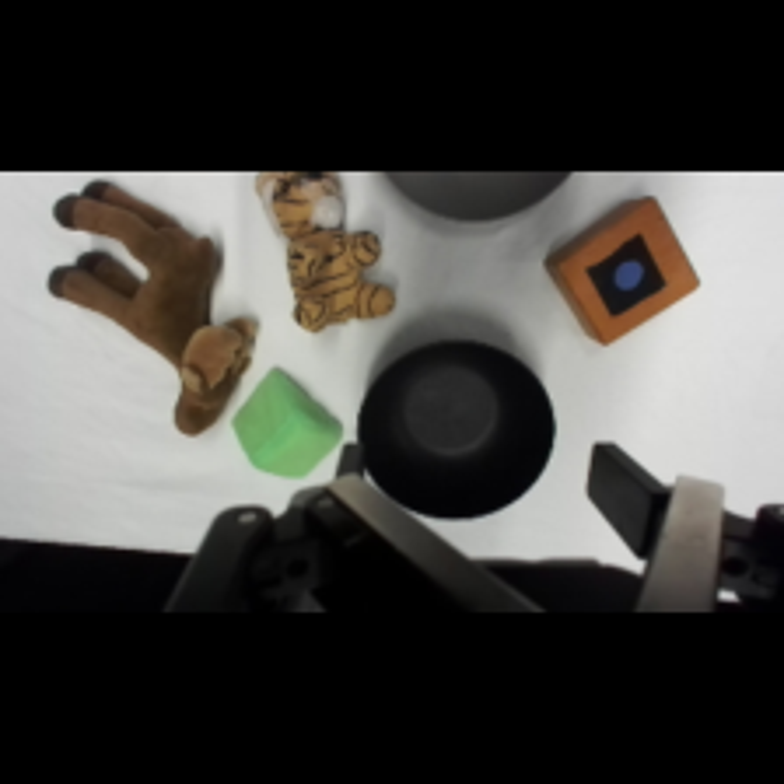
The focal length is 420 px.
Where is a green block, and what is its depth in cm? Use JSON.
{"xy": [285, 425], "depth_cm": 40.6}
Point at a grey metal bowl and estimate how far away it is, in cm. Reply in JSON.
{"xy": [474, 190], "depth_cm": 36.4}
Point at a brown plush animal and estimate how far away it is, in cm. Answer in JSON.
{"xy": [148, 288], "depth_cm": 36.5}
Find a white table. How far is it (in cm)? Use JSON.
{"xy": [106, 456], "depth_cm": 47.6}
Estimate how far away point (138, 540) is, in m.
0.513
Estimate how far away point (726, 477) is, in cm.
45.5
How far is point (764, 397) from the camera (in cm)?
42.5
